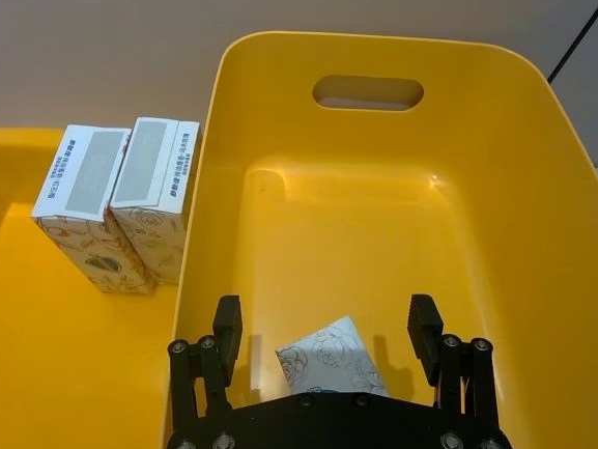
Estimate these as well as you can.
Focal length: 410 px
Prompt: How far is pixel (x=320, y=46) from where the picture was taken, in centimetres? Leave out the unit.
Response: 26.3

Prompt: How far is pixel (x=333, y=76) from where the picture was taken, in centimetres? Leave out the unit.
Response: 28.7

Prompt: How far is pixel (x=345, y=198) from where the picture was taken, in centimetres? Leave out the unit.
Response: 33.8

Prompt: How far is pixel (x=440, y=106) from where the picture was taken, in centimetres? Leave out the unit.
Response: 30.5

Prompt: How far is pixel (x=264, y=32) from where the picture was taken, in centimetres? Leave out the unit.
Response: 25.4

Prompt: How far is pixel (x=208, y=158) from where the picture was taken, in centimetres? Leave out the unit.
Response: 21.7

